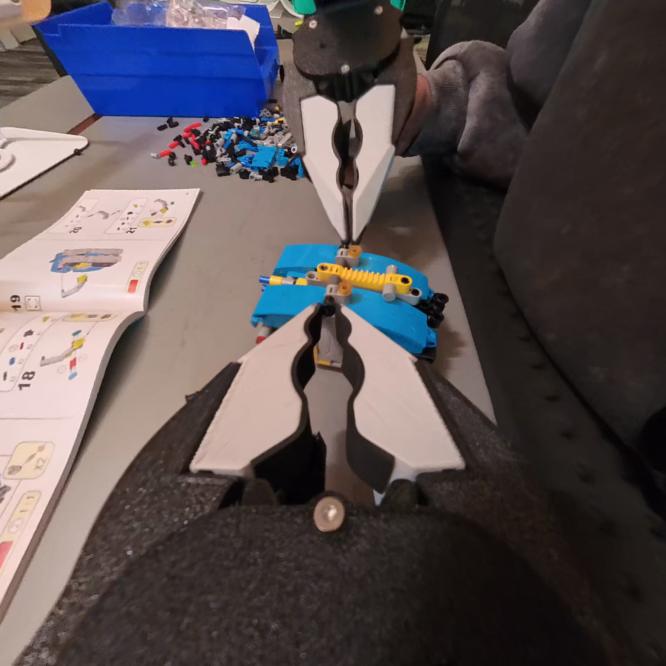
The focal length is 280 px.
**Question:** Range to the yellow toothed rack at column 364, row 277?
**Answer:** About 0.163 meters.

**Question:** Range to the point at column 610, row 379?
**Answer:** About 0.150 meters.

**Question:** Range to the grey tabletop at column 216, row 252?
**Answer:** About 0.270 meters.

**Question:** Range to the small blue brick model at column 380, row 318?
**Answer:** About 0.155 meters.

